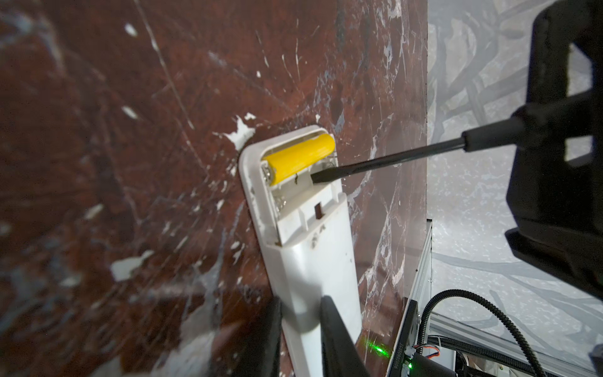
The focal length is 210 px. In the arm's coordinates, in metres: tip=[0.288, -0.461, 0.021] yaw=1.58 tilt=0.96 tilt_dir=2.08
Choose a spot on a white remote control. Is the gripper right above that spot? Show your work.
White remote control: at (309, 248)
Spot straight below the gripper: (298, 310)
Gap right in the image ~ 0.001 m
Gap up in the image ~ 0.027 m
Image right, in the arm's axes = (cos(yaw), sin(yaw)) = (cos(1.58), sin(1.58)) = (-0.009, 1.000)
Image up, in the arm's axes = (-sin(yaw), cos(yaw)) = (-1.000, -0.009)
Move = gap right * image right + gap up * image up = 0.001 * (-0.009, 1.000) + 0.027 * (-1.000, -0.009) = (-0.027, 0.001) m
Goal = tip + move = (0.288, -0.461) + (-0.027, 0.001) = (0.261, -0.460) m
Distance to move = sqrt((-0.027)**2 + 0.001**2) = 0.027 m
Lined up (within 0.02 m)? 0.027 >= 0.02, so no
